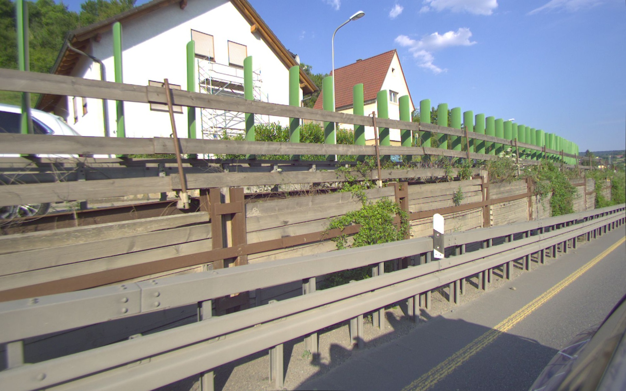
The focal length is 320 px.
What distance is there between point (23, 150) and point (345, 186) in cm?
332

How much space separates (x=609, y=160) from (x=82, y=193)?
27390mm

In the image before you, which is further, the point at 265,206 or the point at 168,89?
the point at 265,206

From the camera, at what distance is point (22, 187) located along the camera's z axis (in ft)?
7.81

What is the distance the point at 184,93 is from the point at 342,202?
7.47 feet

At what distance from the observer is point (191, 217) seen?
3012 mm

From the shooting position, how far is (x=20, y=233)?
2.25 meters

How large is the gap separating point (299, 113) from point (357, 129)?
143 cm

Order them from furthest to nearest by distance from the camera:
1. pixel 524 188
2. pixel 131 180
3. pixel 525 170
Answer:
1. pixel 525 170
2. pixel 524 188
3. pixel 131 180

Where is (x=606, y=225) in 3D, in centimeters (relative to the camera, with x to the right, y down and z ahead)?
(1142, 125, 1241)

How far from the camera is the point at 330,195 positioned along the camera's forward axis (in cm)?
418

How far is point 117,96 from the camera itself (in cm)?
280

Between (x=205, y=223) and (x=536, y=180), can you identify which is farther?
(x=536, y=180)

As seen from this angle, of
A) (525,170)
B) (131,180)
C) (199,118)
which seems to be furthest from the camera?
(525,170)

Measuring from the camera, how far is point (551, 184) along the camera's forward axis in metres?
9.83

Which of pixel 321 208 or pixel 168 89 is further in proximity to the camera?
pixel 321 208

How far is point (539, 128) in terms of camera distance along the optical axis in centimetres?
1173

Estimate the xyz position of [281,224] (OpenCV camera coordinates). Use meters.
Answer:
(-0.30, 0.36, 3.61)

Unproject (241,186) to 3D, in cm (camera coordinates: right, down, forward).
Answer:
(-70, -5, 332)

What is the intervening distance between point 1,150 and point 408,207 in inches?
188

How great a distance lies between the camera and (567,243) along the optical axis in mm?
8372

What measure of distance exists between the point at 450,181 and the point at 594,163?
53.4ft

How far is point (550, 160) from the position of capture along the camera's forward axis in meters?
11.1
